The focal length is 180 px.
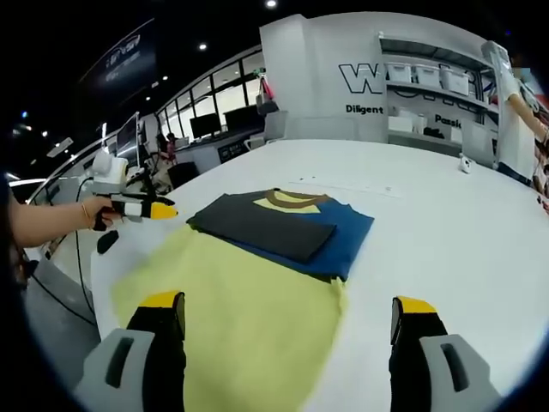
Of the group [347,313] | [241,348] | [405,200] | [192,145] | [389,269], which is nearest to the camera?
[241,348]

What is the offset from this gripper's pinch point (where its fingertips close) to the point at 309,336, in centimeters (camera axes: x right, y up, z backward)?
(1.3, -6.5, -2.2)

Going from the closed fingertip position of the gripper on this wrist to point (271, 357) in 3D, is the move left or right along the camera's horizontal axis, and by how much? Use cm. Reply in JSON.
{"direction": "left", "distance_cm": 2.4}

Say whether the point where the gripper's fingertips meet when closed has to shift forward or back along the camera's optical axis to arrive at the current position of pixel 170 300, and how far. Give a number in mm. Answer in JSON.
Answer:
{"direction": "back", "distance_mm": 47}

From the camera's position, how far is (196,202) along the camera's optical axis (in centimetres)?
46.7

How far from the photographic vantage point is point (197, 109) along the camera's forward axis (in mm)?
3861

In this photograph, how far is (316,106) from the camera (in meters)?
2.148

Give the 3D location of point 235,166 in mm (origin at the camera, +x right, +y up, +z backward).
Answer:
(-203, 198, -713)

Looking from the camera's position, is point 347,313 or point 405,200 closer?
point 347,313

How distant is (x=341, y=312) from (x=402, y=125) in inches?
78.36

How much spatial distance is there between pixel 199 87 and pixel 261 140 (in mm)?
3226

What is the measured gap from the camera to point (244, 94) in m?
3.107

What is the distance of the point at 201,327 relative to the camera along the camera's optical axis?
0.165m

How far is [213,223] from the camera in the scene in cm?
34.2

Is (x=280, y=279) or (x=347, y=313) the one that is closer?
(x=347, y=313)

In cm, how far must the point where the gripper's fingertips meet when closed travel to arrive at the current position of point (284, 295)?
8.0

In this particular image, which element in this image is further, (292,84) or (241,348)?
(292,84)

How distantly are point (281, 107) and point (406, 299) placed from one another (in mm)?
2731

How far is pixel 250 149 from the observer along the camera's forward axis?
2.285m

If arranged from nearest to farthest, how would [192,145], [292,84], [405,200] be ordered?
[405,200] < [292,84] < [192,145]

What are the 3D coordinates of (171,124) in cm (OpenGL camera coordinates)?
(-379.3, 300.9, -463.1)

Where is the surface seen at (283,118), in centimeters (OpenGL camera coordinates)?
(-1.2, 119.0, -200.1)

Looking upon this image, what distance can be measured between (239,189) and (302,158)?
0.297 m

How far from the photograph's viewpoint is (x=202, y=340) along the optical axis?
15.0 centimetres

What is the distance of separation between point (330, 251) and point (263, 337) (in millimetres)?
145

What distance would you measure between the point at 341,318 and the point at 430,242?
194mm

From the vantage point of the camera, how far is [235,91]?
10.351 ft
